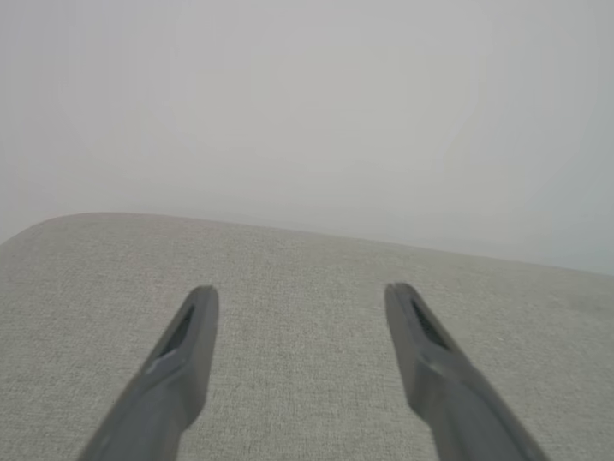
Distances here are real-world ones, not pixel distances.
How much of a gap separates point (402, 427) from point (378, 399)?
0.021 meters

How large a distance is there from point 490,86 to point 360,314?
1.128 feet

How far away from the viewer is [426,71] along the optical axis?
488 mm

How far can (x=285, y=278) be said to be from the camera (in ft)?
1.158

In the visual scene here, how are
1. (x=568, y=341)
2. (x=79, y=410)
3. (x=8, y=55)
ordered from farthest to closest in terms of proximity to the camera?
(x=8, y=55) → (x=568, y=341) → (x=79, y=410)

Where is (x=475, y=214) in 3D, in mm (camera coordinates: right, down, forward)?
(230, -23, 580)

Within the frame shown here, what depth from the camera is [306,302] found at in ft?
1.074

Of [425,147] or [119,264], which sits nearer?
[119,264]

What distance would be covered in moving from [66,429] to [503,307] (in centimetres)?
31.8

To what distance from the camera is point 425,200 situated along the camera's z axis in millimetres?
567

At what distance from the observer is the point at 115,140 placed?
0.524 metres

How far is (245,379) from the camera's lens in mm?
256

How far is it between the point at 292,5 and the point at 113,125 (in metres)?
0.259

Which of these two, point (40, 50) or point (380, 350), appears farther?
point (40, 50)

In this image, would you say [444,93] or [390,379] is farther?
[444,93]

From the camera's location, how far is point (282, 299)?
329mm

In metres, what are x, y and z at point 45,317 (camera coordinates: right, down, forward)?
(-0.181, 0.060, 0.284)

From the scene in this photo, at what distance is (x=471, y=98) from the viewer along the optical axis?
50.5cm

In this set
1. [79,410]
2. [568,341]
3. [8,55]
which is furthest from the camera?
[8,55]

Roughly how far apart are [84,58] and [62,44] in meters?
0.028

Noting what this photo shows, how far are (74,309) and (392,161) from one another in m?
0.395

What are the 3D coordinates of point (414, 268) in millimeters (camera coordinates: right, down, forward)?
(97, 35, 387)

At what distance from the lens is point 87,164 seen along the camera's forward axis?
0.537m
